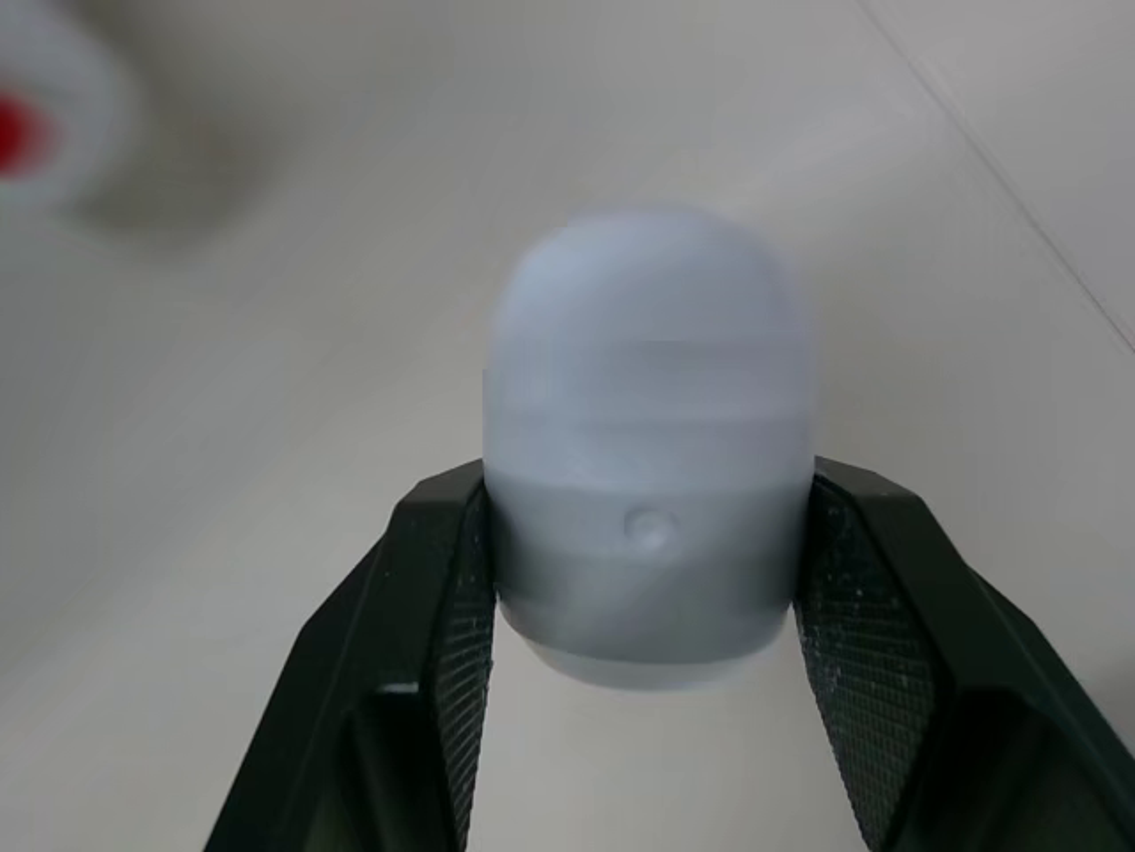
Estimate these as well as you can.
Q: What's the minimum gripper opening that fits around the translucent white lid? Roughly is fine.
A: around 4 centimetres
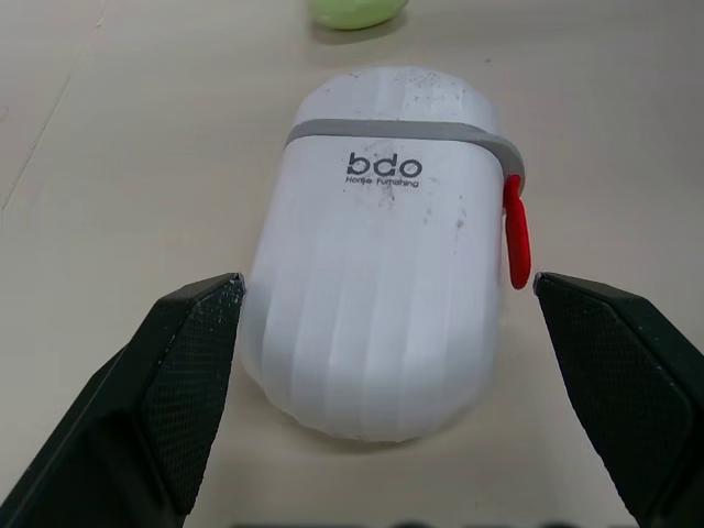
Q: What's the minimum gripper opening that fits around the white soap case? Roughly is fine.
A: around 6 centimetres
